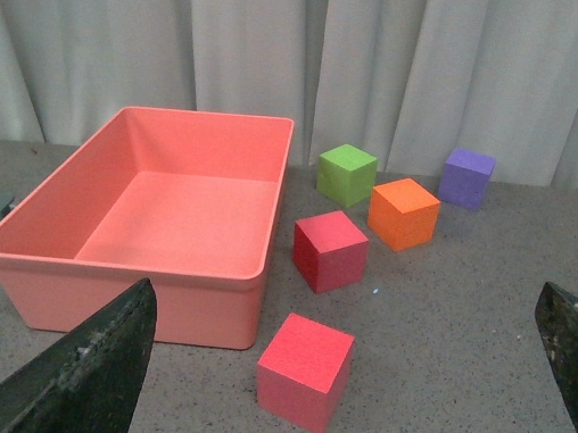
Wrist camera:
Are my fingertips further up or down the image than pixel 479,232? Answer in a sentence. The fingertips are further down in the image.
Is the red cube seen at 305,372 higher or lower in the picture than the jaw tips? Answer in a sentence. The red cube seen at 305,372 is lower in the picture.
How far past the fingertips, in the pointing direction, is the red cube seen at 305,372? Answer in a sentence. Depth-wise, along the approach, the red cube seen at 305,372 lies in front of the fingers by 155mm.
